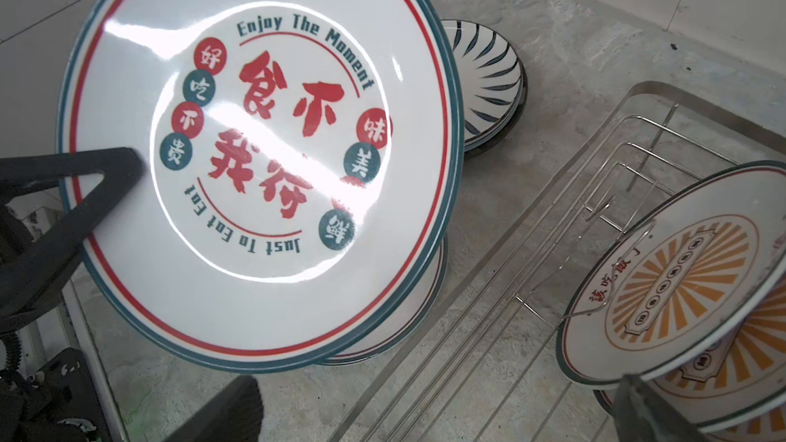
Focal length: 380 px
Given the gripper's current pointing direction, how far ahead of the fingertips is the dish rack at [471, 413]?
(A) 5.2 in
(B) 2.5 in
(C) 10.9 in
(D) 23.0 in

A

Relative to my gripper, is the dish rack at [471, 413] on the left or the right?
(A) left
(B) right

B

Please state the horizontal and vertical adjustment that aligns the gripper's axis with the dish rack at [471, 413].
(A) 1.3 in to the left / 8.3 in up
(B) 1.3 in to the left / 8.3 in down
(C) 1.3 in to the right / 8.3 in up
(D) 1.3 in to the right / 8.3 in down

D

